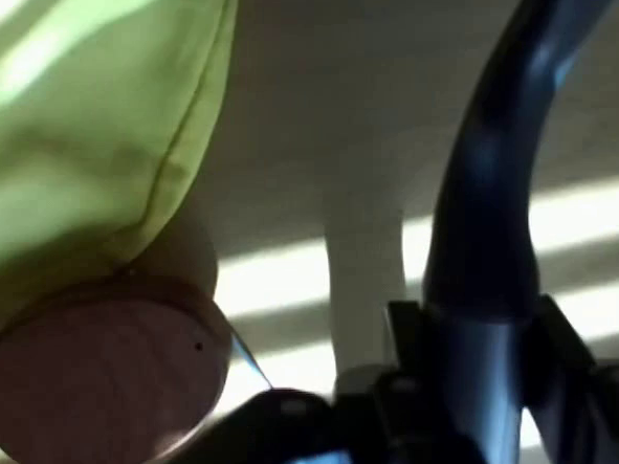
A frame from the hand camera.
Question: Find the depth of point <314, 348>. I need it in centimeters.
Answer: approx. 22.7 centimeters

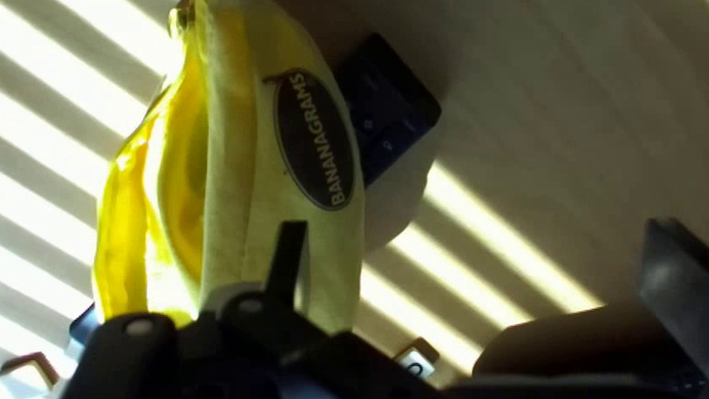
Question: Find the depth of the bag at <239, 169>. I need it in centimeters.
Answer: approx. 18.7 centimeters

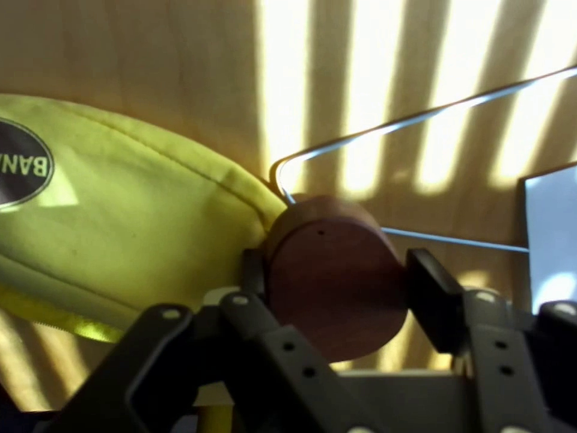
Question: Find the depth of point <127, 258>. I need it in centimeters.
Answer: approx. 16.6 centimeters

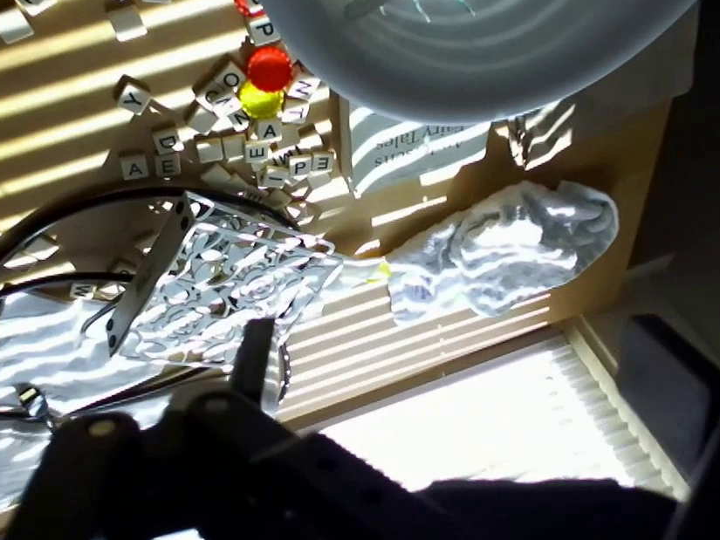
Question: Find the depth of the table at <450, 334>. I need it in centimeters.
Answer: approx. 82.1 centimeters

